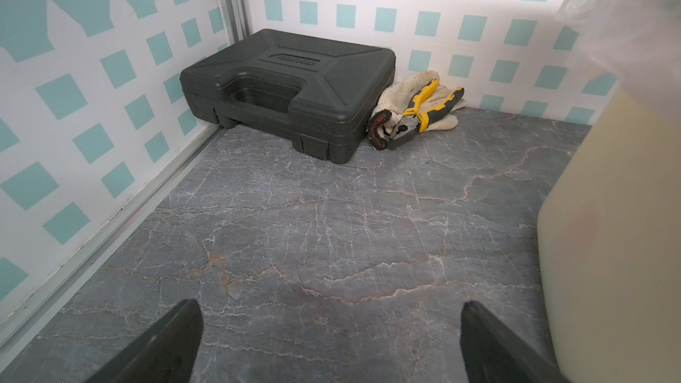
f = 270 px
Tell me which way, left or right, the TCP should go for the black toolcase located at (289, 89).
left
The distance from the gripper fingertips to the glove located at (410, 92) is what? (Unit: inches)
about 13.7 in
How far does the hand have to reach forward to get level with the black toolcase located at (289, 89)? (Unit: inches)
about 10.1 in
